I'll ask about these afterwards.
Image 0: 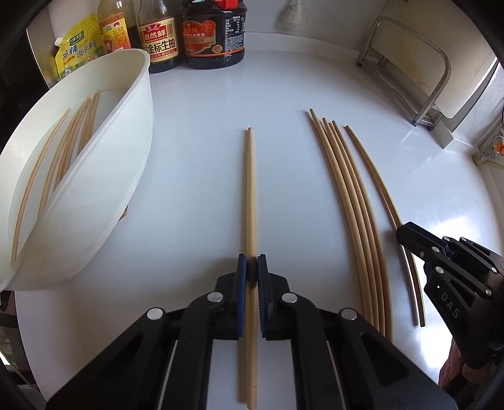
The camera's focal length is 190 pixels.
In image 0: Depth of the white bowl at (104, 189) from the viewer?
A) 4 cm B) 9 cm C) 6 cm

B)

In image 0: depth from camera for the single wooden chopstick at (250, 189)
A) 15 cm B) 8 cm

A)

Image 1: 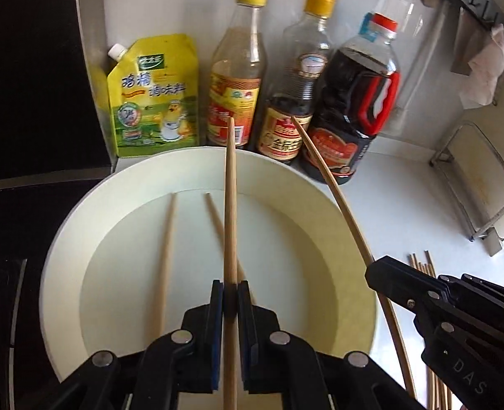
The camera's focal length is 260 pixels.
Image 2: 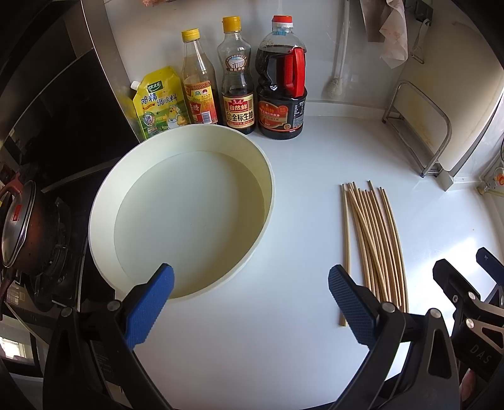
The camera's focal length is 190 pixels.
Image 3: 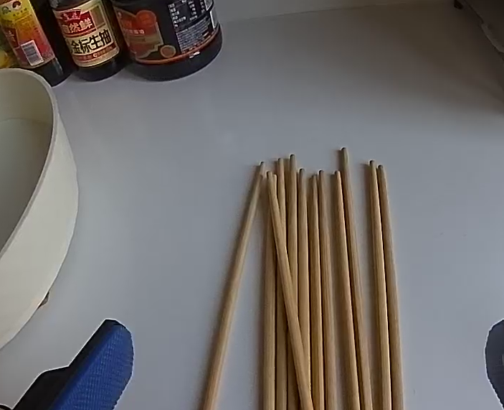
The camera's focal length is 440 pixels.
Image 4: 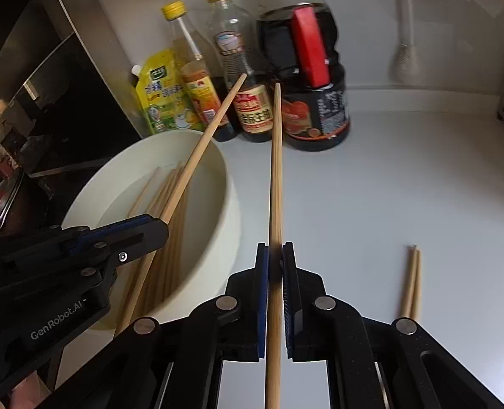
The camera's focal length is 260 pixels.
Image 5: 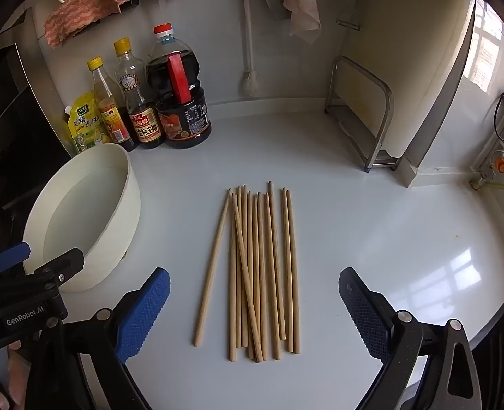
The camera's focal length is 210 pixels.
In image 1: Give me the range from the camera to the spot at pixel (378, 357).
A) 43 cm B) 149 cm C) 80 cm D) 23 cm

D)

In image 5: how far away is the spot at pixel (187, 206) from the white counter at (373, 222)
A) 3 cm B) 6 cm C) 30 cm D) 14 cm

C)

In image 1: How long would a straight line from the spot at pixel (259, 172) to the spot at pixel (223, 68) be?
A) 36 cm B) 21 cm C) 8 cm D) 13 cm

D)

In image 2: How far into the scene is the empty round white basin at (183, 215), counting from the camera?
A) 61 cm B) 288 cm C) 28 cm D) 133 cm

C)

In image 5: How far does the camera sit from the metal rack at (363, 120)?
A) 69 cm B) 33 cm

B)

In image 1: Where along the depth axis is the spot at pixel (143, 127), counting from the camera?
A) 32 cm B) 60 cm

A)

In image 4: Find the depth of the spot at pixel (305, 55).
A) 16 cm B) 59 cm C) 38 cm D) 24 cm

D)

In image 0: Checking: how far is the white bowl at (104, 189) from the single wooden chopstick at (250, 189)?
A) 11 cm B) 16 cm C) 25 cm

A)

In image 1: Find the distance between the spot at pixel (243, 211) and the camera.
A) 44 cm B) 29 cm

B)

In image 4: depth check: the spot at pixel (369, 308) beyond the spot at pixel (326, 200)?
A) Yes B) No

B)

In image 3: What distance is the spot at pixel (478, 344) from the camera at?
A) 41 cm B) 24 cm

B)

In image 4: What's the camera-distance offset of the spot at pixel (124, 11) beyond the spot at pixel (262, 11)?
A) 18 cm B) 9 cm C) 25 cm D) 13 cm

B)

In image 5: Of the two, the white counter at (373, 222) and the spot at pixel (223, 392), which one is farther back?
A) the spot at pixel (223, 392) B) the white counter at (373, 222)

B)

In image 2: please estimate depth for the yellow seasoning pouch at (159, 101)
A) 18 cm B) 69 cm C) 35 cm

C)

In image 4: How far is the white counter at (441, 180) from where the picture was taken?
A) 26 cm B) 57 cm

A)

